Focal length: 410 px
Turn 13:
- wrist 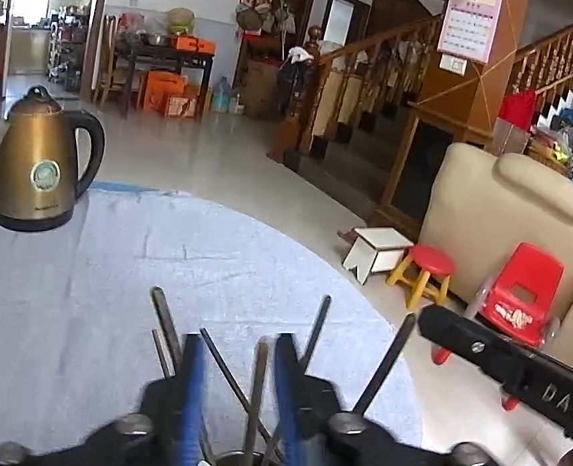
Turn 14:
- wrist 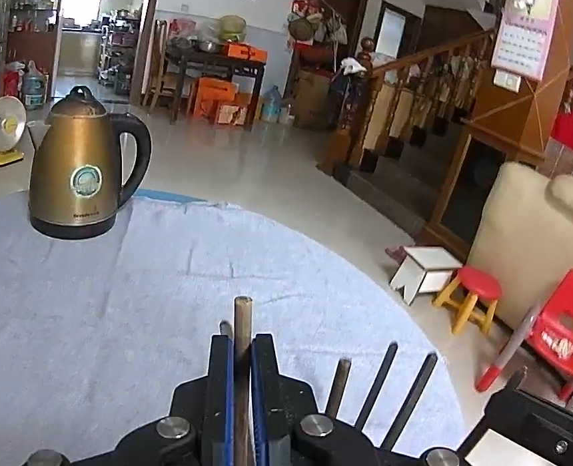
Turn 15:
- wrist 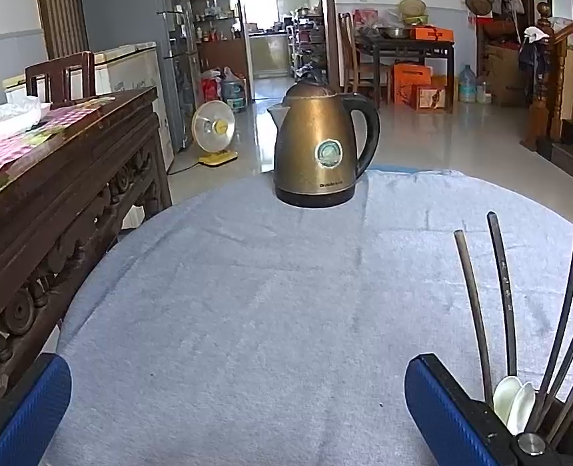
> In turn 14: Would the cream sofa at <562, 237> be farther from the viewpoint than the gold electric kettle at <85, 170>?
Yes.
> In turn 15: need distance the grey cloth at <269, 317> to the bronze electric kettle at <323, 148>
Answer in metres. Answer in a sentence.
My estimate is 0.34m.
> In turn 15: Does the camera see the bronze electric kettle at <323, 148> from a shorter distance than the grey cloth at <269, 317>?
No.
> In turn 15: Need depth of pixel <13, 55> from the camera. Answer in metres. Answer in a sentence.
That's 1.71m.
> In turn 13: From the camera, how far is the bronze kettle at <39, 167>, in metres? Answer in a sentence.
It's 0.56m away.
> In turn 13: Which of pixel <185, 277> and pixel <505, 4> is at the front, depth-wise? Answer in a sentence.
Pixel <185, 277> is closer to the camera.
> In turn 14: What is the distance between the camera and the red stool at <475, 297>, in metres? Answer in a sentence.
The depth is 1.73m.
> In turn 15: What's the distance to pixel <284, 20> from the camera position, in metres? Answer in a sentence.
Its depth is about 4.50m.
